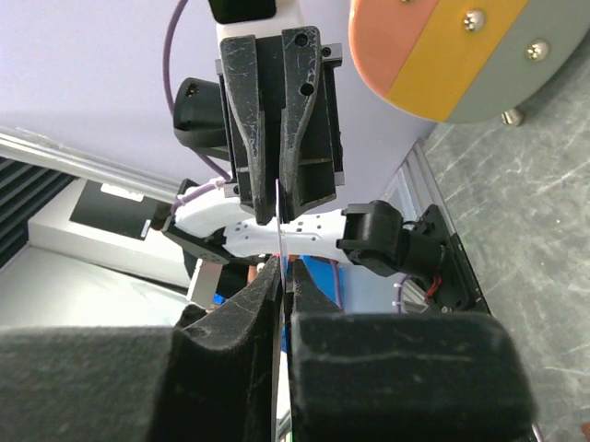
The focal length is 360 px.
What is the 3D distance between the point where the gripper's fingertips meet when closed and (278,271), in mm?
26

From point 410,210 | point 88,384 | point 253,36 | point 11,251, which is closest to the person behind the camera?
point 88,384

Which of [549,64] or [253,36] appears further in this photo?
[549,64]

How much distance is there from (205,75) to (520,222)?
1.834 feet

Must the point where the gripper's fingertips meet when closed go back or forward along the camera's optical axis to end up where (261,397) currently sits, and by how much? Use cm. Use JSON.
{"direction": "back", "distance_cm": 8.7}

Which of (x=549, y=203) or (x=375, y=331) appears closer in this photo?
(x=375, y=331)

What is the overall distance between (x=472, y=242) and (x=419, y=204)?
0.17 m

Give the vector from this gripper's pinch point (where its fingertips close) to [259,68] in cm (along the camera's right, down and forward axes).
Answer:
(-2.2, -10.5, 6.4)

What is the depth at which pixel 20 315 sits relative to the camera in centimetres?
278.5

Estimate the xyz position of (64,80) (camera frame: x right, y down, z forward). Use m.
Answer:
(-0.450, -0.261, 0.678)

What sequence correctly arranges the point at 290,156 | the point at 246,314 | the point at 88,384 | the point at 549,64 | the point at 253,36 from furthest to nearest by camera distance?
the point at 549,64 > the point at 253,36 > the point at 290,156 > the point at 246,314 > the point at 88,384

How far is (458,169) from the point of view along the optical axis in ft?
1.82

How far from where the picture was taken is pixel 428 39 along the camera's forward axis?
378 millimetres

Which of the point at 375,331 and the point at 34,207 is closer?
the point at 375,331

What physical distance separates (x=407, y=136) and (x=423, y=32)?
359mm

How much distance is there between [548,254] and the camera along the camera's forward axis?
35.5cm

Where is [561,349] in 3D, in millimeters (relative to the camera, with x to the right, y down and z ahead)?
(227, 115, 313)

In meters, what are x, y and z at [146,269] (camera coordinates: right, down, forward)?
(-1.394, 0.456, 3.231)

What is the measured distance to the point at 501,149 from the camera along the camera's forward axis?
0.47 meters

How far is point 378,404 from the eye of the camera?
2.9cm

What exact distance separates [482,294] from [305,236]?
232 mm

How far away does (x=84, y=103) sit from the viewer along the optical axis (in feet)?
2.32

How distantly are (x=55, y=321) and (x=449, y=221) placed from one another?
3.25m

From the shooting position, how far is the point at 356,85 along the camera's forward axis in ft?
2.18

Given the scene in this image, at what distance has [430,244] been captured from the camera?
1.644 ft

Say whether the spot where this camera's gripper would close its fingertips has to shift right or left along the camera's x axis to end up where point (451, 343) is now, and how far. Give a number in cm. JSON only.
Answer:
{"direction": "right", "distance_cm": 1.6}

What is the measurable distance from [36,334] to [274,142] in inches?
7.64
